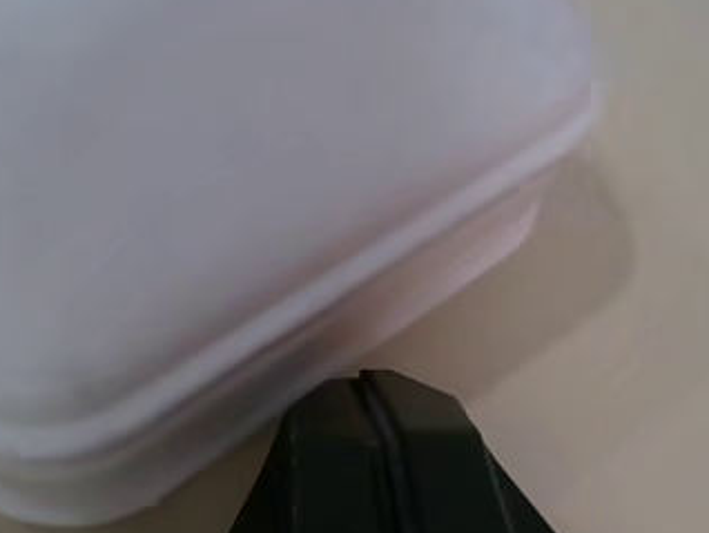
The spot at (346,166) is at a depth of 8 cm.
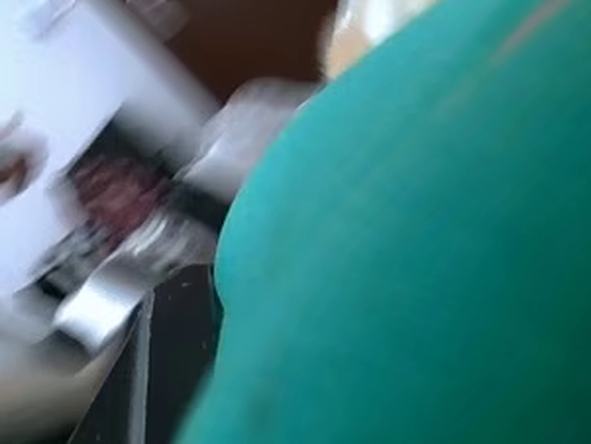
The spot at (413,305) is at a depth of 6 cm.
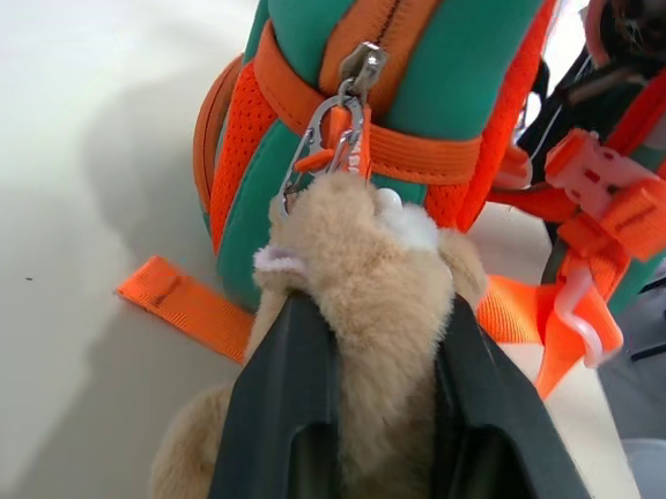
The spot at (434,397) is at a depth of 6 cm.
